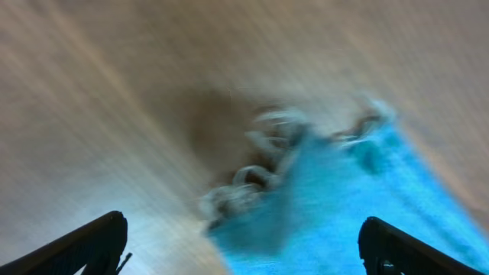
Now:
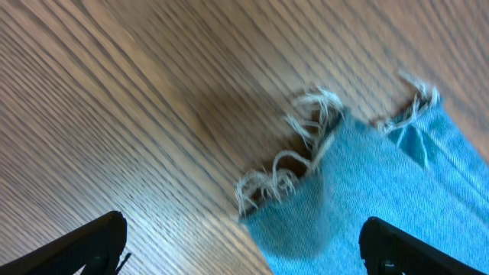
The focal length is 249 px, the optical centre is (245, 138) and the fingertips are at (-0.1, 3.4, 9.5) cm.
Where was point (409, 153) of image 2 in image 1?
[366, 167]
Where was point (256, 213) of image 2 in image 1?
[222, 225]
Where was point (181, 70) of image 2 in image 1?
[152, 86]
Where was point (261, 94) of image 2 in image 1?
[224, 109]
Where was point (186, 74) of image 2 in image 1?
[157, 90]
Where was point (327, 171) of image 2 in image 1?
[290, 185]
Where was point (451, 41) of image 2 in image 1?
[405, 65]
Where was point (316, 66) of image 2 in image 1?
[278, 85]
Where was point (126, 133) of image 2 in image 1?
[95, 144]
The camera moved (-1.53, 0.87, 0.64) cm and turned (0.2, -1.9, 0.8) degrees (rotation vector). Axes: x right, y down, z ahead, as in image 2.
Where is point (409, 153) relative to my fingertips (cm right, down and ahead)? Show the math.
In image 1: (366, 167)
Lens distortion: small
With the camera's turn undone = (366, 167) rotated by (-0.2, 1.9, -0.8) degrees = (377, 167)
Parallax in x = 377 - 409 = -32 px
Pixels from centre = 377 - 245 = 132 px
Depth = (focal length * move right - pixels from centre * move ahead) / parallax = (249 * (-1.53) - 132 * 0.64) / (-32) = (-380.97 - 84.48) / (-32) = -465.45 / (-32) = 14.5 cm
Right of the camera = (x - centre x) * depth / focal length = (409 - 245) * 14.5 / 249 = 9.6 cm
Down from the camera = (y - centre y) * depth / focal length = (153 - 138) * 14.5 / 249 = 0.9 cm
Offset = (right, down, depth) - fingertips = (9.6, 0.9, 14.5) - (-0.1, 3.4, 9.5) = (9.7, -2.5, 5.0) cm
Between the fingers? no
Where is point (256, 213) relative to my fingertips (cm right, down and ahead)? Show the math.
In image 1: (222, 225)
Lens distortion: small
With the camera's turn undone = (222, 225) rotated by (-0.2, 1.9, -0.8) degrees = (232, 226)
Parallax in x = 232 - 256 = -24 px
Pixels from centre = 232 - 245 = -13 px
Depth = (focal length * move right - pixels from centre * move ahead) / parallax = (249 * (-1.53) - (-13) * 0.64) / (-24) = (-380.97 - (-8.32)) / (-24) = -372.65 / (-24) = 15.5 cm
Right of the camera = (x - centre x) * depth / focal length = (256 - 245) * 15.5 / 249 = 0.7 cm
Down from the camera = (y - centre y) * depth / focal length = (213 - 138) * 15.5 / 249 = 4.7 cm
Offset = (right, down, depth) - fingertips = (0.7, 4.7, 15.5) - (-0.1, 3.4, 9.5) = (0.8, 1.3, 6.0) cm
Between the fingers? no
